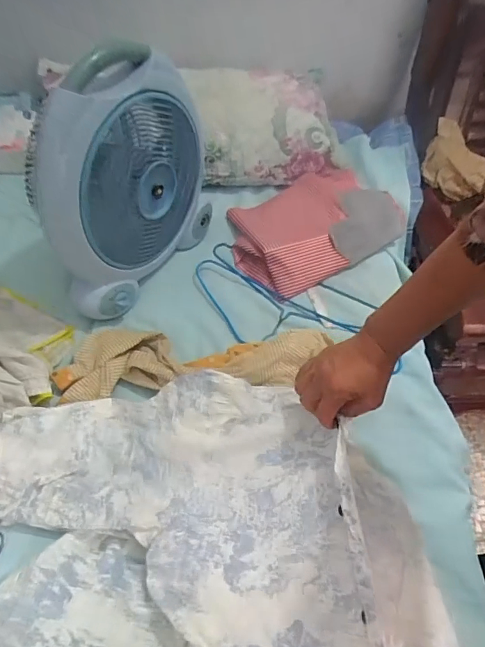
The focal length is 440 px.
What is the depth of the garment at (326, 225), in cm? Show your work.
Edges: (235, 266), (390, 195)
Actual size ≈ 35.0 cm
Size in pixels = √((390 - 235)² + (266 - 195)²) = 170 px
Depth = focal length × actual size / size in pixels = 440 × 35.0 / 170 = 90.6 cm
